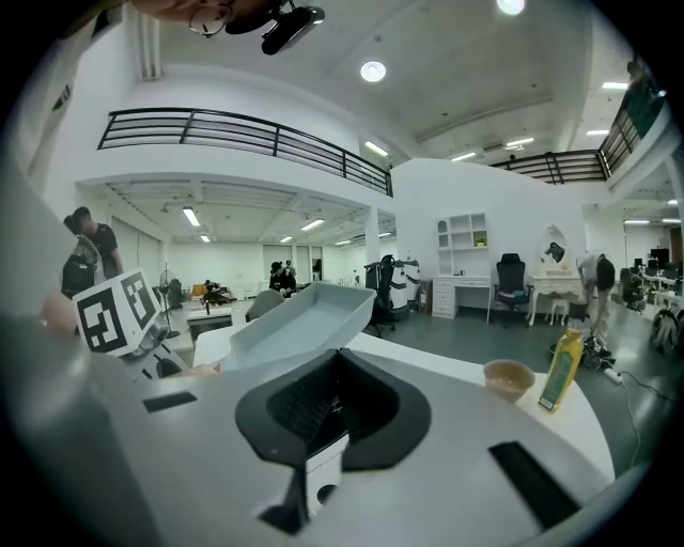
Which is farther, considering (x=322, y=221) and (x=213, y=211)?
(x=322, y=221)

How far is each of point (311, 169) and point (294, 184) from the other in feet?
1.618

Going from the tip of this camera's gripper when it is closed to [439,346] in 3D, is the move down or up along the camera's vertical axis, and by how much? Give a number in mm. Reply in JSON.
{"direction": "down", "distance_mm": 909}

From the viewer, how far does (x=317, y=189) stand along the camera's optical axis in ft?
9.270

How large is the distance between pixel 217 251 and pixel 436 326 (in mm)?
7454

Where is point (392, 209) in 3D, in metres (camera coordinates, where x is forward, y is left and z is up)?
(3.937, -1.308, 1.578)

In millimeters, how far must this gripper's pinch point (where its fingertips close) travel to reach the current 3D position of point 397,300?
2830

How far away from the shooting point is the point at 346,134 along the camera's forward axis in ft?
11.798

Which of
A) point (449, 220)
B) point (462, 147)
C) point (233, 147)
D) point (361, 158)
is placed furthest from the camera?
point (462, 147)

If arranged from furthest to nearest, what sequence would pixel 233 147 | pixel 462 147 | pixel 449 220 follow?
pixel 462 147, pixel 449 220, pixel 233 147

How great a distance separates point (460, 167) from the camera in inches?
97.81

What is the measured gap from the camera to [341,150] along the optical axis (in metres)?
3.279

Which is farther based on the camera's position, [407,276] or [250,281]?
[250,281]

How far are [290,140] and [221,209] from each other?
2269 millimetres

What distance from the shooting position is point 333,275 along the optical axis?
23.228ft

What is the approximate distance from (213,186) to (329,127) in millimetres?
3108

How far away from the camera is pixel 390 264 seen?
219.1 cm

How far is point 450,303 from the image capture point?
8.393ft

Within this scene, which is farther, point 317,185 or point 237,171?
point 317,185

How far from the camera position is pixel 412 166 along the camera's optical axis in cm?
332.7

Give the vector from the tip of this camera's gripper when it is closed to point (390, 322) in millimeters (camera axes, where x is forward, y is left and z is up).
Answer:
(2500, -827, -823)

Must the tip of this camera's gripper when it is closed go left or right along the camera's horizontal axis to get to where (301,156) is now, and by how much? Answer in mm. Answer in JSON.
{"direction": "left", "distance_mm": 771}

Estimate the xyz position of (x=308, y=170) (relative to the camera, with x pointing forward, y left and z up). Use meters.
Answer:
(2.691, 0.633, 1.871)

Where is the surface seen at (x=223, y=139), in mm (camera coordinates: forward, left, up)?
(1885, 1993, 2212)

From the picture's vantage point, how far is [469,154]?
15.354 ft

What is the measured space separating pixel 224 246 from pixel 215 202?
3.520 m

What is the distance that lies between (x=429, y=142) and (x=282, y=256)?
306.98 inches
